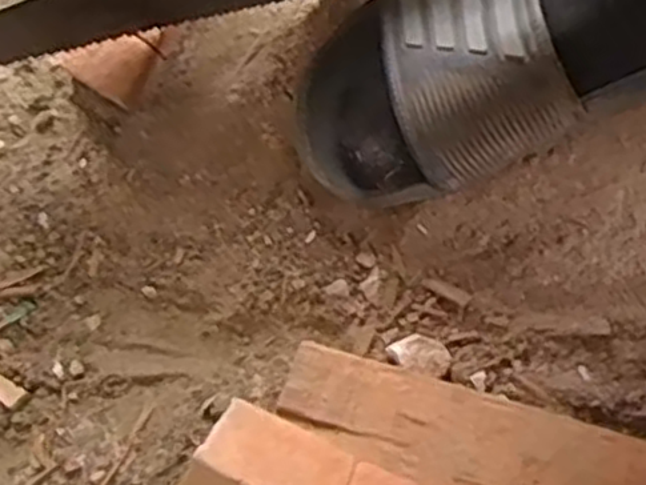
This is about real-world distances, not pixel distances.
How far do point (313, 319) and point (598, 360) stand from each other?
146mm

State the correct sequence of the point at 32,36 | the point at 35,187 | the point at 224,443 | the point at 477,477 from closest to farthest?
the point at 224,443, the point at 477,477, the point at 32,36, the point at 35,187

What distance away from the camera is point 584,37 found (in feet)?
1.265

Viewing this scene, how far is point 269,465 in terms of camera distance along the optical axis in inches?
12.85

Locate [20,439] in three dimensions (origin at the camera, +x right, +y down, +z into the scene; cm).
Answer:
(-15.0, 9.7, 44.3)

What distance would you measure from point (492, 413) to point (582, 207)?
133 millimetres

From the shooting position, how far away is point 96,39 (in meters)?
0.451

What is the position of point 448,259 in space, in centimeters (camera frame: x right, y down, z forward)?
(6.6, 0.9, 46.2)

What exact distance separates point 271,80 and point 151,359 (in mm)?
162

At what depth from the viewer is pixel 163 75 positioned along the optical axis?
1.600ft

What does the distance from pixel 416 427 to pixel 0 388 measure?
0.695 ft

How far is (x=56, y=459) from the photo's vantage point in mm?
440

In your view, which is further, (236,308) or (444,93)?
(236,308)

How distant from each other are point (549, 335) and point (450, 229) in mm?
74

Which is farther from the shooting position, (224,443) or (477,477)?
(477,477)

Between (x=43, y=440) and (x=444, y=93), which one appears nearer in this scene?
(x=444, y=93)

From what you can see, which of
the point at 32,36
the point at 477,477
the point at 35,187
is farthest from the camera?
the point at 35,187

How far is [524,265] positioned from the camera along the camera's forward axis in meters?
0.452

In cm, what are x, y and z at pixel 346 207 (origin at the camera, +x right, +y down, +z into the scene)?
(1.3, -1.9, 46.5)

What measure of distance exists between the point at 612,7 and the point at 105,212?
0.887ft

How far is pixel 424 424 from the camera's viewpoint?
1.251ft

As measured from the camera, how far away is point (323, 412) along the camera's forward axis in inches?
15.17

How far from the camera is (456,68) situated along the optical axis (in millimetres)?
396
